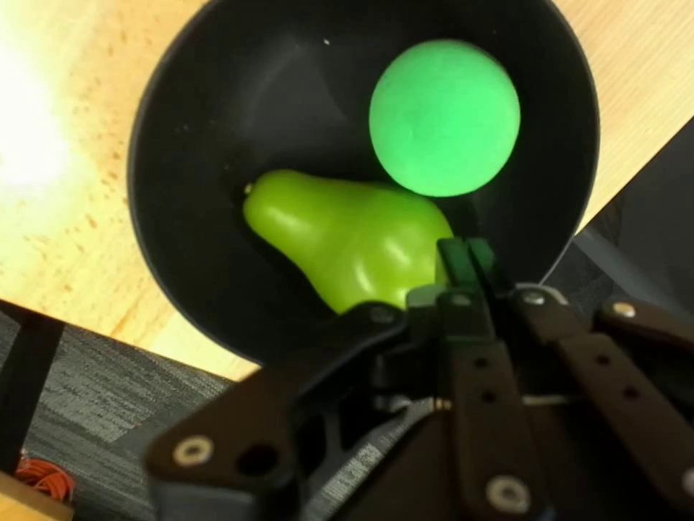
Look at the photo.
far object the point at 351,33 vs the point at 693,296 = The point at 693,296.
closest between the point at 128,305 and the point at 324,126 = The point at 324,126.
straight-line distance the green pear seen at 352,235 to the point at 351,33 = 81 mm.
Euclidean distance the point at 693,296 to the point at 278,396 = 1154 mm.
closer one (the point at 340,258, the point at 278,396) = The point at 278,396.
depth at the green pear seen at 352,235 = 217 mm.
